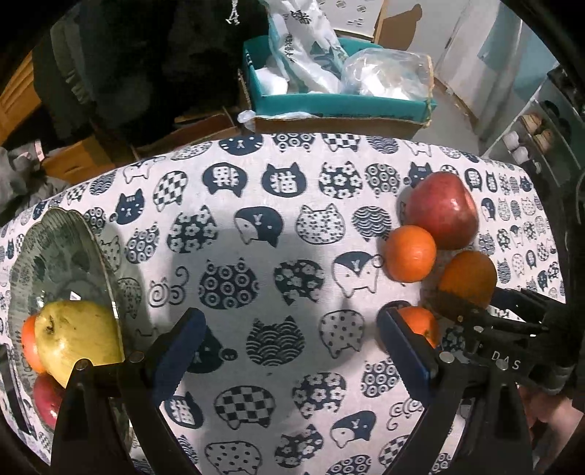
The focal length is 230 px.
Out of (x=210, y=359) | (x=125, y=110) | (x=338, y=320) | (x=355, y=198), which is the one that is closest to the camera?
(x=210, y=359)

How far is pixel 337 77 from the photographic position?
1.034ft

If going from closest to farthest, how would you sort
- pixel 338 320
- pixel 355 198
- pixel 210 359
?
pixel 210 359 → pixel 338 320 → pixel 355 198

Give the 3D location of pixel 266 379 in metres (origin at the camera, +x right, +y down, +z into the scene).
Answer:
(-0.016, 0.090, 0.132)

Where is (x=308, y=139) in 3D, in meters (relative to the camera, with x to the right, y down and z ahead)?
(0.017, -0.100, 0.193)

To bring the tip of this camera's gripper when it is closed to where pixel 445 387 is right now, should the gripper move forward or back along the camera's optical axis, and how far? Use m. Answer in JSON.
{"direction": "back", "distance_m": 0.080}

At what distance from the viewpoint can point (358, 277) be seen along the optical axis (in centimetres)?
17.2

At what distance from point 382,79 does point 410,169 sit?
0.25 metres

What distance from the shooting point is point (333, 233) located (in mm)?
181

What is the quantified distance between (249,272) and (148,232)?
0.313ft

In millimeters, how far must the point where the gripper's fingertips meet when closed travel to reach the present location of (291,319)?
25

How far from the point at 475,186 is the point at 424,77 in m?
0.23

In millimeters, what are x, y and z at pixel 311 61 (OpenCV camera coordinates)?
(36, -324, 294)

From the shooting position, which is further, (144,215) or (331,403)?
(144,215)

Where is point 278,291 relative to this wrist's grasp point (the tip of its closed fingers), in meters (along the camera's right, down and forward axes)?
(-0.008, -0.004, 0.022)

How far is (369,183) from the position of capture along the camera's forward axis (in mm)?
195

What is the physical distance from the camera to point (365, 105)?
296 millimetres

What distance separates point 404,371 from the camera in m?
0.08

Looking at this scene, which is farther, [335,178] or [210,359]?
[335,178]

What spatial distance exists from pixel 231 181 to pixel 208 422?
186mm

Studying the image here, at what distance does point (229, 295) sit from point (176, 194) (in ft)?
0.31

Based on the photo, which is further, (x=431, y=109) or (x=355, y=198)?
(x=431, y=109)

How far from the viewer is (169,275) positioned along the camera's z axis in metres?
0.15

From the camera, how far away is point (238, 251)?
15.3cm

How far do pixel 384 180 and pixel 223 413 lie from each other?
23.8cm

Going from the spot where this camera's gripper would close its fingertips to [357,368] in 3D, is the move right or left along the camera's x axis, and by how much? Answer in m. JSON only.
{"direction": "right", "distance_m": 0.051}

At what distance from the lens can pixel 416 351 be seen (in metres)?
0.07
